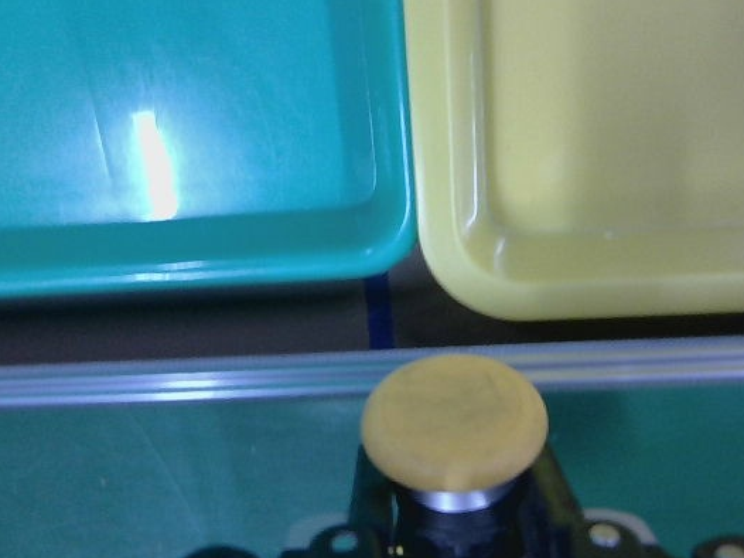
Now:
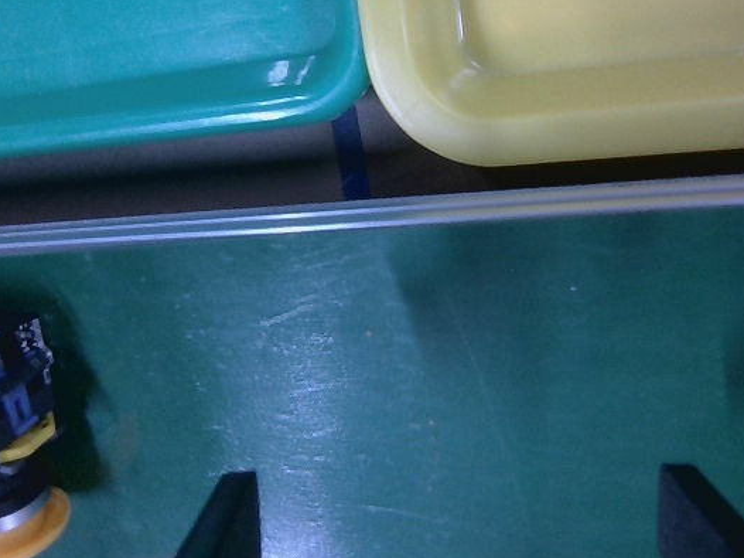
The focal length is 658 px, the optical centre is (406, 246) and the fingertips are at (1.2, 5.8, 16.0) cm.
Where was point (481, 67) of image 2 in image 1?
[499, 229]
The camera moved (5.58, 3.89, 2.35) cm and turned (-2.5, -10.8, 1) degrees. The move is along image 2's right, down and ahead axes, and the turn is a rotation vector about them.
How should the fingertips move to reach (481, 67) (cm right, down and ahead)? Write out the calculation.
Same point in image 1: (499, 229)
Lens distortion: small
Without the rotation = (499, 229) rotated by (2.5, 10.8, -1) degrees = (630, 196)
Disparity in x = 630 - 481 = 149 px
Pixels from centre = 630 - 406 = 224 px
Depth = (focal length × move right - pixels from centre × move ahead) / disparity = (658 × 5.58 - 224 × 2.35) / 149 = (3671.64 - 526.4) / 149 = 3145.24 / 149 = 21.1 cm
Right of the camera = (x - centre x) × depth / focal length = (481 - 406) × 21.1 / 658 = 2.4 cm
Down from the camera = (y - centre y) × depth / focal length = (67 - 246) × 21.1 / 658 = -5.7 cm
From the fingertips = (right, down, depth) - fingertips = (2.4, -5.7, 21.1) - (1.2, 5.8, 16.0) = (1.2, -11.5, 5.1) cm
Between the fingers? no
